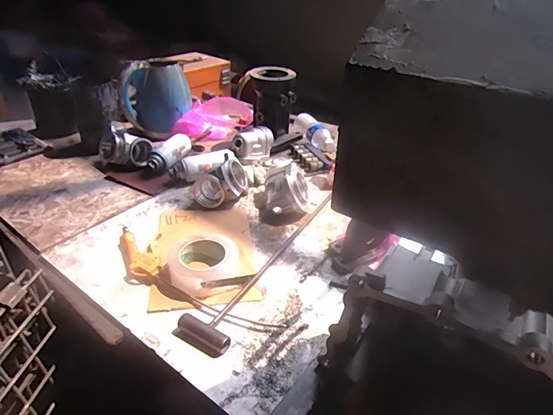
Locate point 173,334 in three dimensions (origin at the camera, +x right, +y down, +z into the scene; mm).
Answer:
(-160, 196, 600)

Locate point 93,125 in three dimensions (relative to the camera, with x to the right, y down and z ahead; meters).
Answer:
(-0.522, -0.234, 1.107)

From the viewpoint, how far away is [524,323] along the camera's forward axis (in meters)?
0.353

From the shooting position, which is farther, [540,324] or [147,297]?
[147,297]

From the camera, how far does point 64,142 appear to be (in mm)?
1150

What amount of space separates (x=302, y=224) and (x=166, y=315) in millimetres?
345

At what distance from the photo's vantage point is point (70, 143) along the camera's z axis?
1.149 metres

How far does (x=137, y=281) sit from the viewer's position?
68.0 cm

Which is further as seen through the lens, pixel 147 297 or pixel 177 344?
pixel 147 297

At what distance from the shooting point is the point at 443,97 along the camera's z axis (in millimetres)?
205

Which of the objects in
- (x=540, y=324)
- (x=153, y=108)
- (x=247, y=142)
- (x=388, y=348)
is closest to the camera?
(x=540, y=324)

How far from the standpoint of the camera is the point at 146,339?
589mm

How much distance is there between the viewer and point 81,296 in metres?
0.655

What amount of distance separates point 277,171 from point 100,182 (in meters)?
0.440

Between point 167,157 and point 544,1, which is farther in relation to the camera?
point 167,157

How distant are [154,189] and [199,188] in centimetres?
17.0

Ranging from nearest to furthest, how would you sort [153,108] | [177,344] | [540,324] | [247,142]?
[540,324]
[177,344]
[247,142]
[153,108]

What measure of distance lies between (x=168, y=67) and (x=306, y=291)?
0.798m

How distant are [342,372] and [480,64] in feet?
1.230

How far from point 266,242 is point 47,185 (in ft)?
1.867

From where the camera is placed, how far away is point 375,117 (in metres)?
0.233

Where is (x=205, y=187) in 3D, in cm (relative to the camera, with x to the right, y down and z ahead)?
(-16.4, -4.6, 89.2)

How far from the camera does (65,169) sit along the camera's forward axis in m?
0.996
